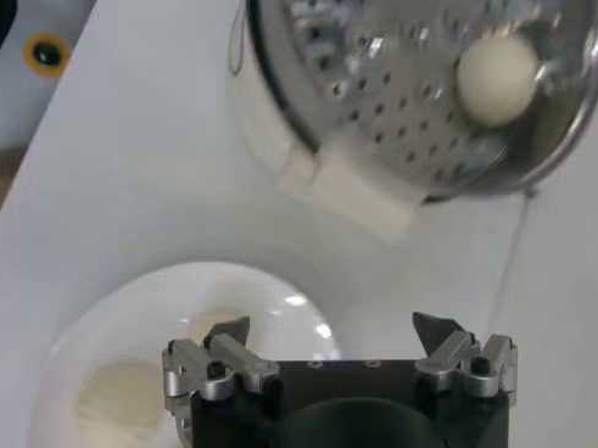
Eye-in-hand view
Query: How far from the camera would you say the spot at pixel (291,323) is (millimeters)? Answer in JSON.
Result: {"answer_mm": 444}
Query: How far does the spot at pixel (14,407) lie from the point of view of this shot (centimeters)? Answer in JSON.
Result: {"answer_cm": 37.2}
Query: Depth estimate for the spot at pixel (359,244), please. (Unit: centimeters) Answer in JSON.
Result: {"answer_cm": 49.0}
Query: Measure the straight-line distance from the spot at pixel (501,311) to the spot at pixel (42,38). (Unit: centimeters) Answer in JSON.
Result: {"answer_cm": 98.8}
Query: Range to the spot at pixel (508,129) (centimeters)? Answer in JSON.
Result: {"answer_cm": 36.7}
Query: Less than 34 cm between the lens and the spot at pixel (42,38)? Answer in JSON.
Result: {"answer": false}
